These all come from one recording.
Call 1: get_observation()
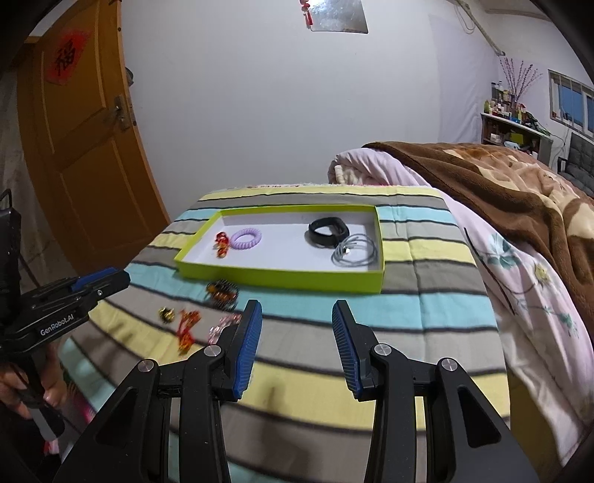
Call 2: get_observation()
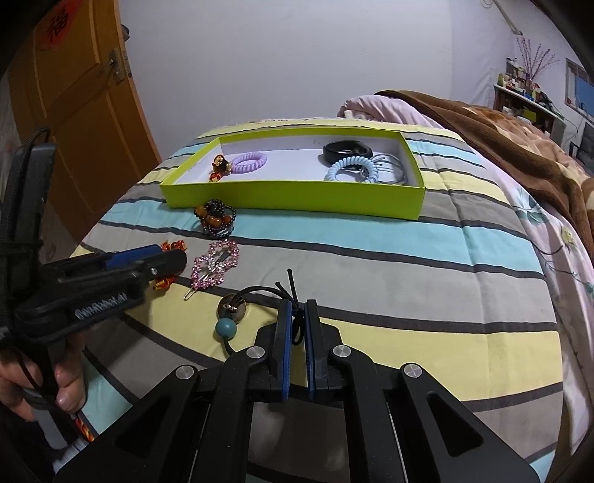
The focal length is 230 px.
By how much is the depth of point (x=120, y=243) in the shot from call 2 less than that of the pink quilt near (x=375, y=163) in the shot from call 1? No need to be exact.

16 inches.

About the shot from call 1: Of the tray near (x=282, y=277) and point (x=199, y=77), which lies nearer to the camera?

The tray near (x=282, y=277).

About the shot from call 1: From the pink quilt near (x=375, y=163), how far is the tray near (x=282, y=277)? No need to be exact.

21 inches.

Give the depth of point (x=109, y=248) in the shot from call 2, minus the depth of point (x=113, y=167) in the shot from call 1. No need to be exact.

-24 inches.

